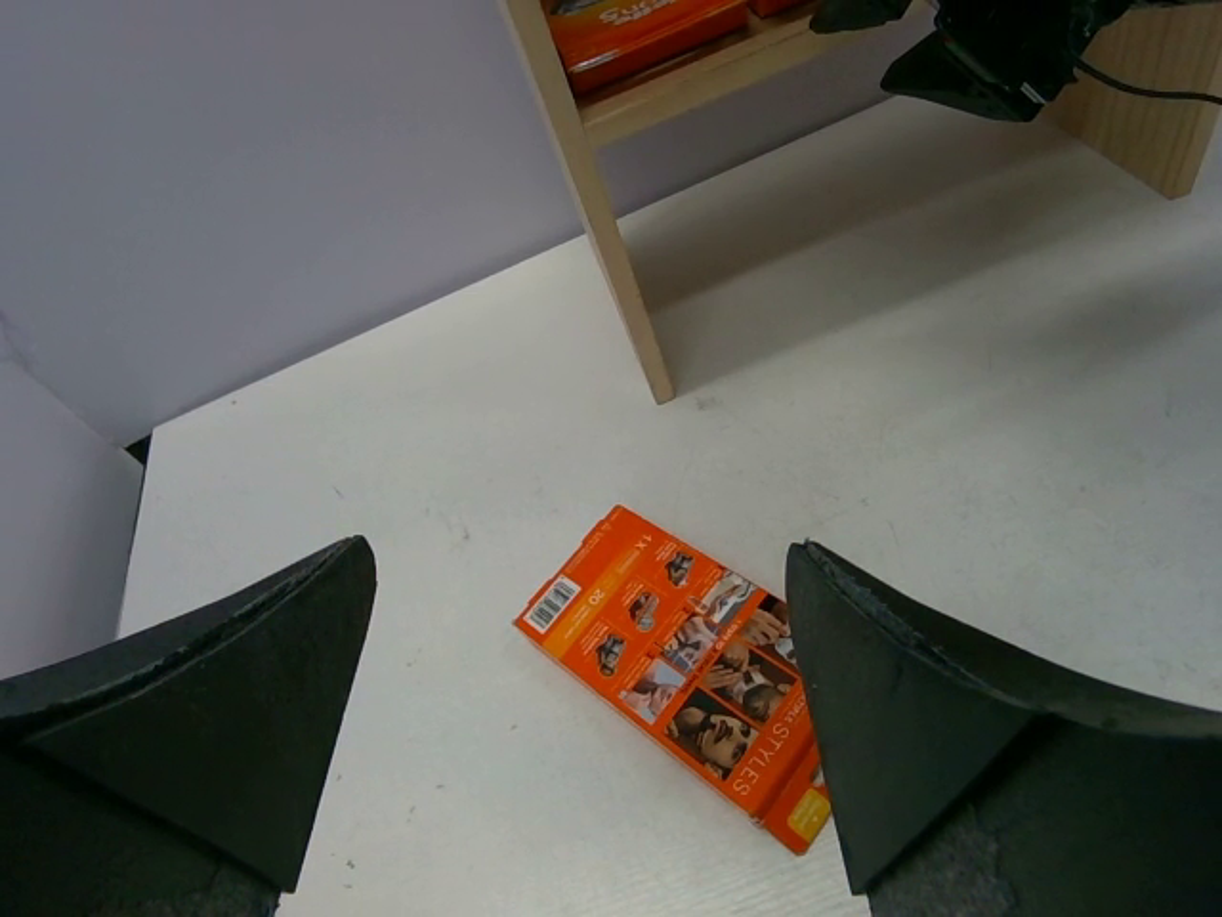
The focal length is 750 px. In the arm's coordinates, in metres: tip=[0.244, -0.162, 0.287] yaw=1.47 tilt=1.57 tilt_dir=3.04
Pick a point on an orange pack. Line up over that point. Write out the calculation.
Orange pack: at (676, 640)
Where the gripper would land: (759, 856)
Offset right in the image ≈ -0.030 m
Offset up in the image ≈ 0.102 m
Image right, in the arm's axes = (cos(yaw), sin(yaw)) = (cos(1.47), sin(1.47)) = (0.101, 0.995)
Image up, in the arm's axes = (-sin(yaw), cos(yaw)) = (-0.995, 0.101)
Move = offset right × image right + offset up × image up = -0.030 × (0.101, 0.995) + 0.102 × (-0.995, 0.101) = (-0.105, -0.020) m
Target = tip + move = (0.244, -0.162) + (-0.105, -0.020) = (0.139, -0.182) m
Length of the move = √((-0.105)² + (-0.020)²) = 0.107 m
Already lined up (within 0.02 m)? 0.107 ≥ 0.02, so no
